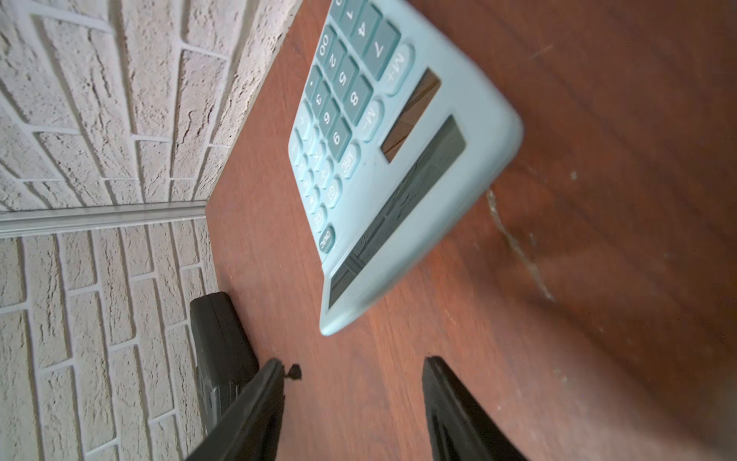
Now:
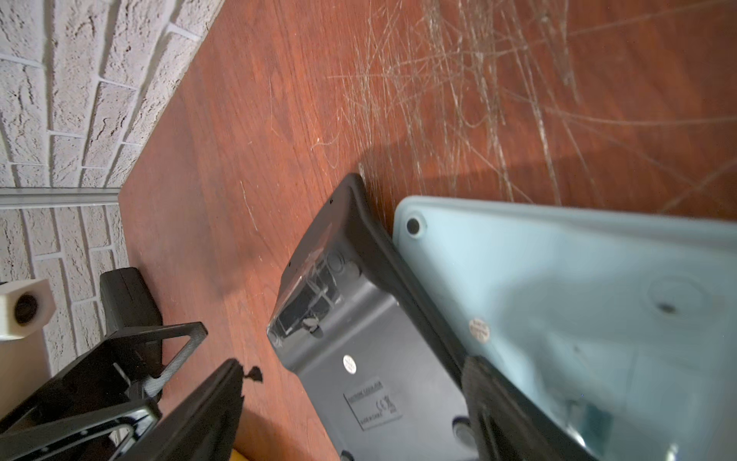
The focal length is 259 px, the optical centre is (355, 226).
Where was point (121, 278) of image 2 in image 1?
[211, 306]
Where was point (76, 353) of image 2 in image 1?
[170, 383]
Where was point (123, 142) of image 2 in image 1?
[210, 144]
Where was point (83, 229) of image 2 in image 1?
[173, 246]
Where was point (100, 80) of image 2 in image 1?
[183, 46]
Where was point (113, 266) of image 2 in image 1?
[202, 287]
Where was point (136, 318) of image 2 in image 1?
[229, 363]
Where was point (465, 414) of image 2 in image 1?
out of view
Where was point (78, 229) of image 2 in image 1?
[169, 246]
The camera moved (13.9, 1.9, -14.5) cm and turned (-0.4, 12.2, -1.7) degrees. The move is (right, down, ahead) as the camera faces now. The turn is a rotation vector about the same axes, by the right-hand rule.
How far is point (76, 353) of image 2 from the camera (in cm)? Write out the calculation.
Match in image 1: (170, 383)
Lens distortion: small, but non-square pixels can throw off triangulation
Depth by eye ≈ 60.9 cm
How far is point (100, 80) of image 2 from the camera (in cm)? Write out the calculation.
Match in image 1: (183, 46)
Lens distortion: small, but non-square pixels can throw off triangulation
Depth by eye ≈ 34.8 cm
